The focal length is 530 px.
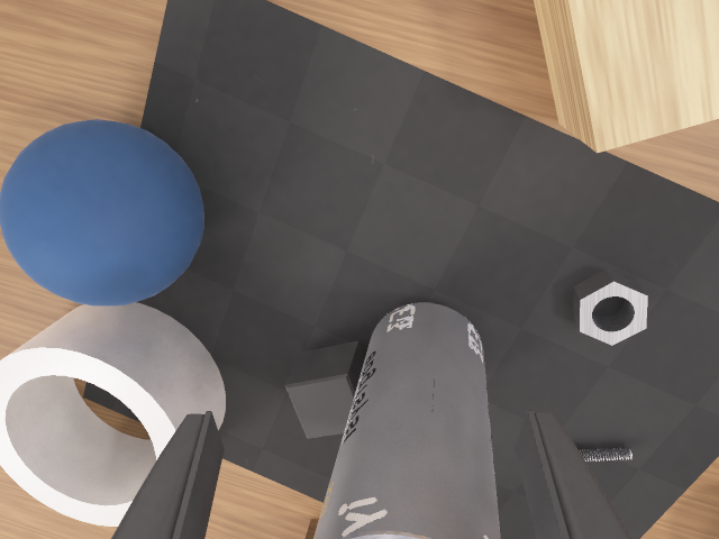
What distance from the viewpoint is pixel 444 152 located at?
219 millimetres

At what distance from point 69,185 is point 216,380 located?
13.2cm

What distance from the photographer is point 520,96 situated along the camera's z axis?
8.12 inches

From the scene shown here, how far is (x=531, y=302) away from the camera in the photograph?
238 mm

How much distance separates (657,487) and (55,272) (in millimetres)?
286

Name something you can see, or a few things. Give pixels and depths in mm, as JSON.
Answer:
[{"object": "block", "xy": [325, 387], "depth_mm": 236}, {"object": "nut", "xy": [617, 321], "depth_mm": 227}, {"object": "ball", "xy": [101, 212], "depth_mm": 180}, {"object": "bolt", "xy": [607, 454], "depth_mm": 255}, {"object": "can", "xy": [416, 436], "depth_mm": 159}]

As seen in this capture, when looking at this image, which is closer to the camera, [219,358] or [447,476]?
[447,476]

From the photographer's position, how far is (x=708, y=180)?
20.7 centimetres

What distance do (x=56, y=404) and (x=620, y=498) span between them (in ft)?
0.978

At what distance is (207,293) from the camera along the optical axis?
0.264 metres

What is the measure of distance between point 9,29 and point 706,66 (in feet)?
0.857

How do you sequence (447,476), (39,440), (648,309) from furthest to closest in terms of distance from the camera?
(39,440)
(648,309)
(447,476)

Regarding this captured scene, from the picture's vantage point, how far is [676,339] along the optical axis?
23.3cm

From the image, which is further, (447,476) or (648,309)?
(648,309)

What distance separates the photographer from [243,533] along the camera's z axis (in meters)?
0.327

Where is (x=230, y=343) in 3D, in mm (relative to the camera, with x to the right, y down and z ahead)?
(-66, 38, 273)

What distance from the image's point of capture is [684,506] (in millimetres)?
267

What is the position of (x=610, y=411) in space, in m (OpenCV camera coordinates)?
(0.118, 0.067, 0.252)
